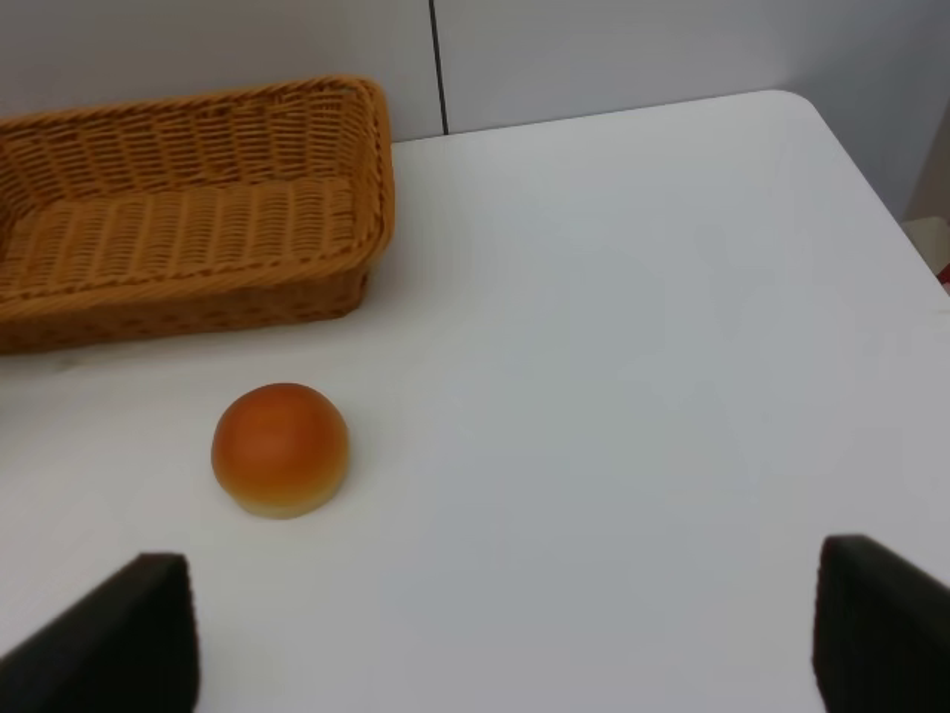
Input: Q: how far are the fingertips from the peach-like fruit?
[A] 53.5 cm
[B] 31.7 cm
Output: B
